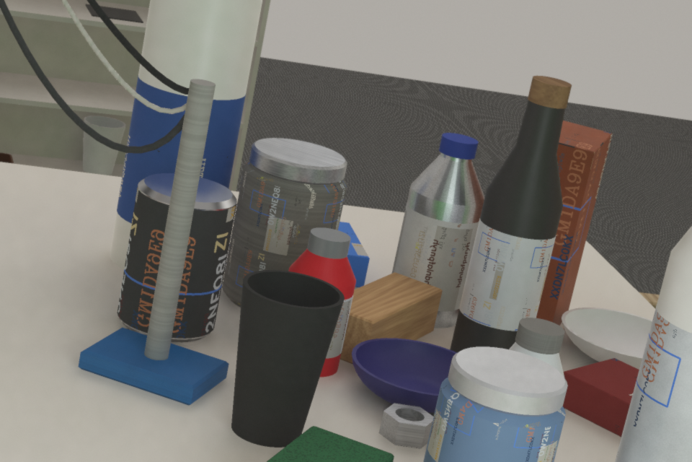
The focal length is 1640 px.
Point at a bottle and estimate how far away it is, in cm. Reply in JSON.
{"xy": [516, 227], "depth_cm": 123.8}
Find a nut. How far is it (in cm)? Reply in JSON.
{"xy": [406, 425], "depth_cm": 111.4}
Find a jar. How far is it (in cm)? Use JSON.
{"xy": [282, 206], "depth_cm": 127.2}
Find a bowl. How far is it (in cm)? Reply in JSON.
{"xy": [403, 370], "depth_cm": 123.2}
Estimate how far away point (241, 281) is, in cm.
130.0
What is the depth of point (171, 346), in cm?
116.8
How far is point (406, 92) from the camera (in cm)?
569.1
